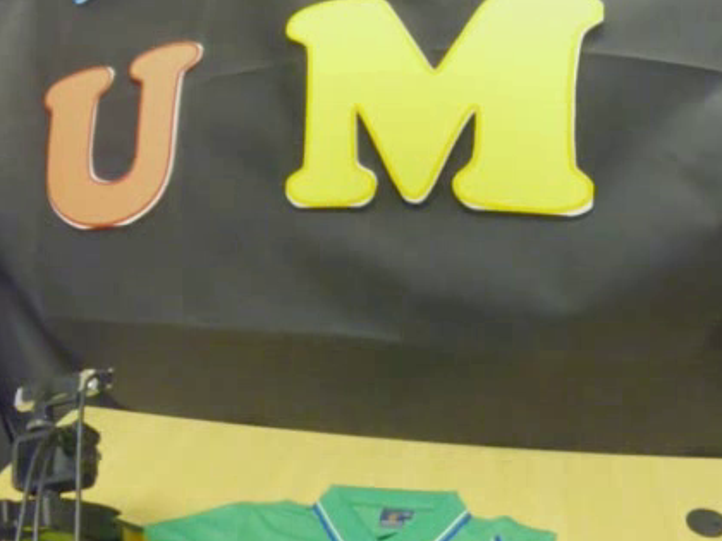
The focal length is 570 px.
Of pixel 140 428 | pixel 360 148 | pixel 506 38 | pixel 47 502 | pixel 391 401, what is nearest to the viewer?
pixel 47 502

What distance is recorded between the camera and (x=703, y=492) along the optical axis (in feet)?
1.727

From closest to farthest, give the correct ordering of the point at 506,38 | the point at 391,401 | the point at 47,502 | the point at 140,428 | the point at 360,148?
the point at 47,502
the point at 506,38
the point at 360,148
the point at 391,401
the point at 140,428

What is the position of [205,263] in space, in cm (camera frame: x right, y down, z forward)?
(-20.7, -1.9, 71.5)

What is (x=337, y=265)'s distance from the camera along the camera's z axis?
65.7cm

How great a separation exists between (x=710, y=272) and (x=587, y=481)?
332 mm

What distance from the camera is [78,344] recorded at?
2.706ft

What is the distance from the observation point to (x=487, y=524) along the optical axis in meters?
0.529

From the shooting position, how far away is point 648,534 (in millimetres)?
471

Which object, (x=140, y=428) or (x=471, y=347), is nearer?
(x=471, y=347)

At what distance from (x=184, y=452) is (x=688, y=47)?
0.858 metres

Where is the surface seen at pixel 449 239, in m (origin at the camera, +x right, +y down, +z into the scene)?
(0.096, -0.040, 0.605)

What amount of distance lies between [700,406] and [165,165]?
2.581 feet

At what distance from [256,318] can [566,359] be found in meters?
0.392

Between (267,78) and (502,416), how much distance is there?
0.578 meters

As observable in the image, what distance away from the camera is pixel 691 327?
53.5cm

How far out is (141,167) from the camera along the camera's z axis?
0.718m

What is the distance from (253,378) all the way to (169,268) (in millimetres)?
212

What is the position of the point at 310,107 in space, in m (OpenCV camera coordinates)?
(-0.068, -0.224, 0.631)

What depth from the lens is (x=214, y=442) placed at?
74.9 centimetres

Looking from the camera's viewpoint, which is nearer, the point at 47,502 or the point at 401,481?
the point at 47,502

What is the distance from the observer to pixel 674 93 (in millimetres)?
487

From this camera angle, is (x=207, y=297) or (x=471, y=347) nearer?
(x=471, y=347)
